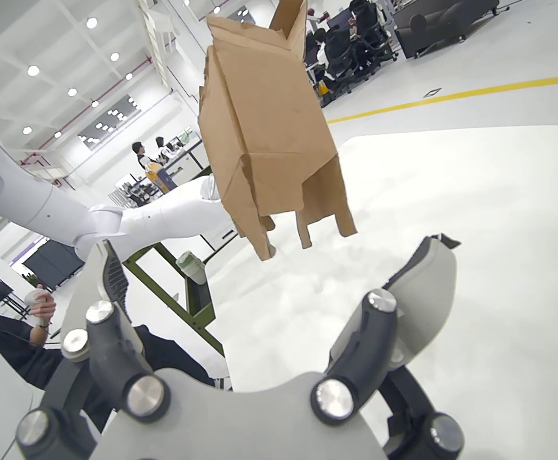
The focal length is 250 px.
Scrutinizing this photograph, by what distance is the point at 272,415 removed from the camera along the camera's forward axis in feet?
0.191

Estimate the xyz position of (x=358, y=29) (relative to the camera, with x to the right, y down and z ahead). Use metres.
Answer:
(1.204, -3.043, 3.789)

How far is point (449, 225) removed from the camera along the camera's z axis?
1.170 feet

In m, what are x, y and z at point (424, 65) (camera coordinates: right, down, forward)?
(1.778, -2.008, 3.129)

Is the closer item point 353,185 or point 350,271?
point 350,271

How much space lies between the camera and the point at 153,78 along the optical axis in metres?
5.412

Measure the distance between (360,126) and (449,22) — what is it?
5.785ft

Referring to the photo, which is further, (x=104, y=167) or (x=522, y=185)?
(x=104, y=167)

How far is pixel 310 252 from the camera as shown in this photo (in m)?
0.491

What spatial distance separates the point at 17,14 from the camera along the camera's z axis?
8.984 feet

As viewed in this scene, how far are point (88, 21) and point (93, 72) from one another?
126.8 centimetres

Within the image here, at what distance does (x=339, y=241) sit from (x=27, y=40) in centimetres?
564.0

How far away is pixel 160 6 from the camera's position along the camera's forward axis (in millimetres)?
4418

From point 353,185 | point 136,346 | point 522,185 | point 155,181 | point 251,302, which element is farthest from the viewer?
point 155,181

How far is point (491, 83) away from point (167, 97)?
5807 mm

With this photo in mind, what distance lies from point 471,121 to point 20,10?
5.453 m

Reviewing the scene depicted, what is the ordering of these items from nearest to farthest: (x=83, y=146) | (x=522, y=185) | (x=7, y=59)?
(x=522, y=185) < (x=7, y=59) < (x=83, y=146)

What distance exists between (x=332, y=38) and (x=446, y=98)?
7.127 ft

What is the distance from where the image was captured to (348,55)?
3.737m

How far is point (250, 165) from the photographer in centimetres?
16.7

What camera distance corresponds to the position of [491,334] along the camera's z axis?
24.1cm

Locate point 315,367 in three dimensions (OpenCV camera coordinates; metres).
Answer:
(0.043, 0.169, 0.316)

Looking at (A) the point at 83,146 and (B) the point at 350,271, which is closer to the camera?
(B) the point at 350,271
